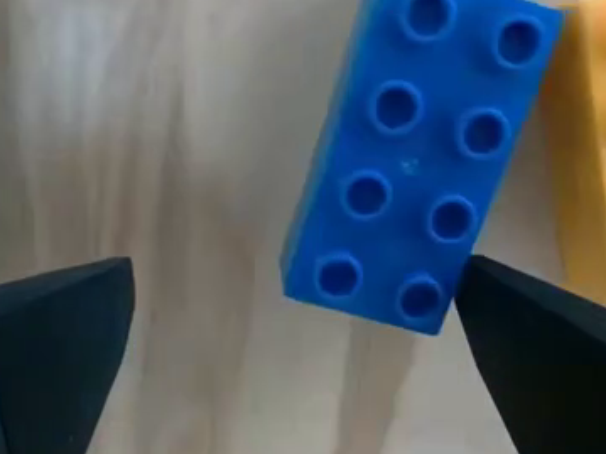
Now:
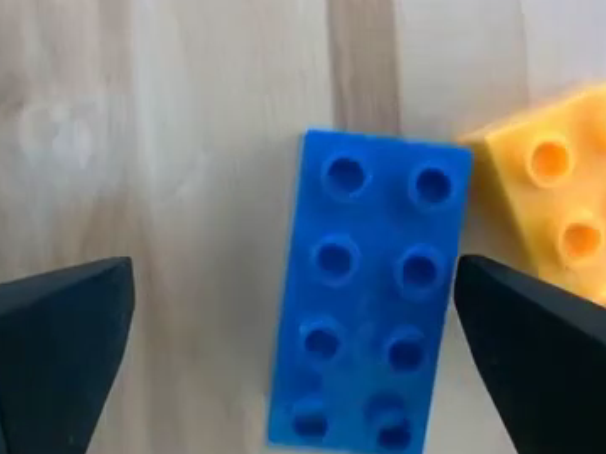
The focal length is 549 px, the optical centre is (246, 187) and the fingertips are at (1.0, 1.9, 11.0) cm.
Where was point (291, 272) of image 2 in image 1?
[343, 116]
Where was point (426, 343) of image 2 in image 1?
[475, 209]
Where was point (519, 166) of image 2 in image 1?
out of view
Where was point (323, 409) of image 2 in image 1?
[355, 263]
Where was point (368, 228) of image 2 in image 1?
[439, 79]
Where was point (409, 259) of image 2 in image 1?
[476, 118]
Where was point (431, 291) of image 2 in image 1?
[491, 156]
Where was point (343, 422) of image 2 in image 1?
[370, 285]
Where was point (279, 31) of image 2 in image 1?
out of view
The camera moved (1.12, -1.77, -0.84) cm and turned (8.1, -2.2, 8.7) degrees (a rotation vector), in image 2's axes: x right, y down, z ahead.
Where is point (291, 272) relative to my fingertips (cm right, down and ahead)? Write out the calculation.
Same point in image 1: (343, 116)
Lens distortion: small
With the camera's turn undone = (343, 116) rotated by (-8.1, 2.2, -8.7) degrees = (358, 178)
Parallax in y = 178 − 272 = -94 px
Pixels from centre = 178 − 187 = -9 px
Depth = (focal length × move down − pixels from centre × move ahead) ÷ parallax = (549 × (-1.77) − (-9) × (-0.84)) ÷ (-94) = (-971.73 − 7.56) ÷ (-94) = -979.29 ÷ (-94) = 10.4 cm
Right of the camera = (x − centre x) × depth ÷ focal length = (291 − 246) × 10.4 ÷ 549 = 0.9 cm
Down from the camera = (y − centre y) × depth ÷ focal length = (272 − 187) × 10.4 ÷ 549 = 1.6 cm
Offset = (right, down, depth) − fingertips = (0.9, 1.6, 10.4) − (1.0, 1.9, 11.0) = (-0.1, -0.3, -0.6) cm
Between the fingers? yes
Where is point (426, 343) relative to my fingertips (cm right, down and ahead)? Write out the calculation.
Same point in image 1: (475, 209)
Lens distortion: small
With the camera's turn undone = (475, 209) rotated by (-8.1, 2.2, -8.7) degrees = (510, 251)
Parallax in y = 251 − 343 = -92 px
Pixels from centre = 251 − 187 = 64 px
Depth = (focal length × move down − pixels from centre × move ahead) ÷ parallax = (549 × (-1.77) − 64 × (-0.84)) ÷ (-92) = (-971.73 − (-53.76)) ÷ (-92) = -917.97 ÷ (-92) = 10.0 cm
Right of the camera = (x − centre x) × depth ÷ focal length = (426 − 246) × 10.0 ÷ 549 = 3.3 cm
Down from the camera = (y − centre y) × depth ÷ focal length = (343 − 187) × 10.0 ÷ 549 = 2.8 cm
Offset = (right, down, depth) − fingertips = (3.3, 2.8, 10.0) − (1.0, 1.9, 11.0) = (2.3, 0.9, -1.0) cm
Between the fingers? maybe
